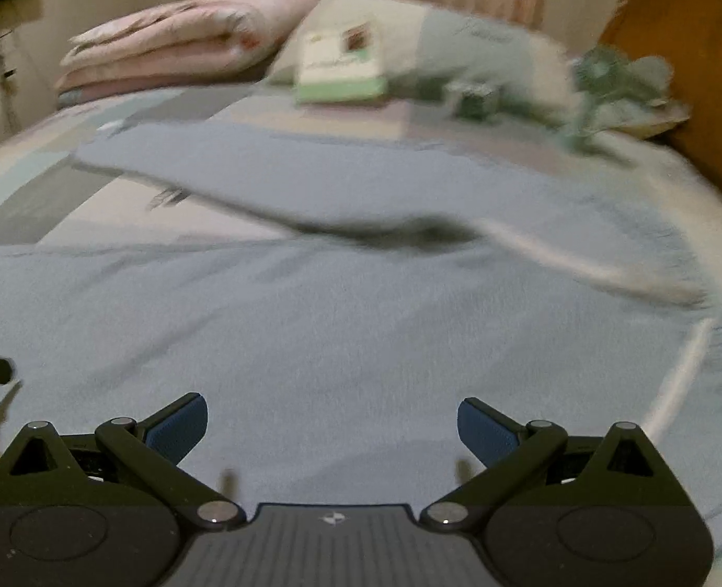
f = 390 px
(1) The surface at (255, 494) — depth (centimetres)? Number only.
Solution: 15.3
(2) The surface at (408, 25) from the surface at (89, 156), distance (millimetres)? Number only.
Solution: 660
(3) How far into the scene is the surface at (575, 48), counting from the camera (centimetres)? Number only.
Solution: 180.2
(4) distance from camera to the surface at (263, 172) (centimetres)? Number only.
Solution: 41.9
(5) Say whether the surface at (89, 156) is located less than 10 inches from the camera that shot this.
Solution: Nope.
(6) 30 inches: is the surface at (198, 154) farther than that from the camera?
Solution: Nope.
